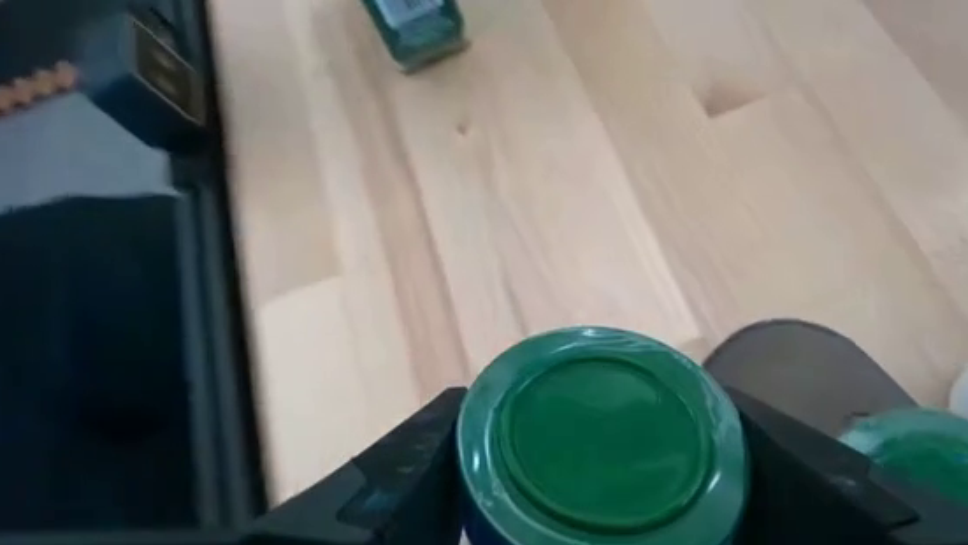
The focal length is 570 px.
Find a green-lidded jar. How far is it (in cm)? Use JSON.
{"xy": [598, 431], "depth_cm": 8.2}
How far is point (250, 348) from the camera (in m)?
0.260
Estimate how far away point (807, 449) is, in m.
0.077
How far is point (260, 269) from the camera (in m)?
0.275
